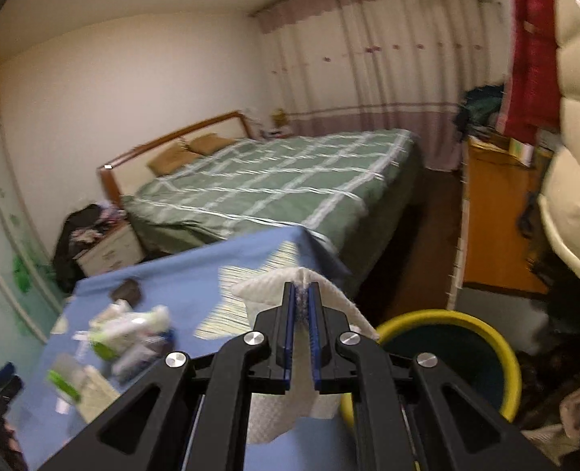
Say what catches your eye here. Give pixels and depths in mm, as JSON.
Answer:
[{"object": "yellow-rimmed bin", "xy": [480, 330], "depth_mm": 253}]

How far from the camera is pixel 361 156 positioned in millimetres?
1405

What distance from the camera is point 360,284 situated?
1.039 m

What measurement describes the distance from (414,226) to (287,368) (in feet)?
6.288

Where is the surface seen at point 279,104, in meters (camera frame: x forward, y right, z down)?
(3.166, -0.157, -1.860)

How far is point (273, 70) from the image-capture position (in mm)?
2911

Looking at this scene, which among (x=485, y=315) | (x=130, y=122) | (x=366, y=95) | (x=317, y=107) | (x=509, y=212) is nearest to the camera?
(x=485, y=315)

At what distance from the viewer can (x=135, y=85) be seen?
1833mm

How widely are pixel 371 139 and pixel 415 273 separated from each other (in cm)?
104.4

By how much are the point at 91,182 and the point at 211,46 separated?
2.149 metres

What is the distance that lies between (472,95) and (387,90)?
99.5 cm

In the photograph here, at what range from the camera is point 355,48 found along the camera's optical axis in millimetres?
2168

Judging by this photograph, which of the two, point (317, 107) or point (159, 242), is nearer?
point (159, 242)

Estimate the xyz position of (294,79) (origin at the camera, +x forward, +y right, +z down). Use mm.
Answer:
(2836, 42, -2077)

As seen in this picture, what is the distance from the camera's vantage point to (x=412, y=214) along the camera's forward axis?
1865 millimetres

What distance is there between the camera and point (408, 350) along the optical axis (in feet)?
1.060

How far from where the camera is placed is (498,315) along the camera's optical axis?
431mm

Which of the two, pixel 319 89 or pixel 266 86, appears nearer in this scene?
pixel 319 89
